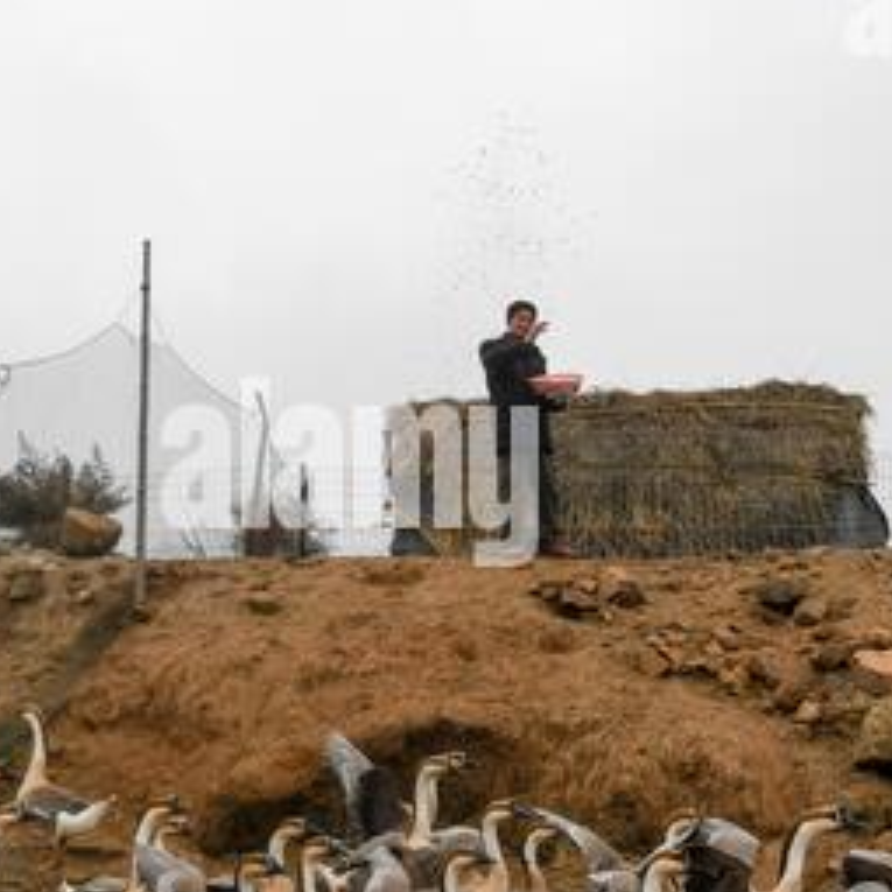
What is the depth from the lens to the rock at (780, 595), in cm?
1249.2
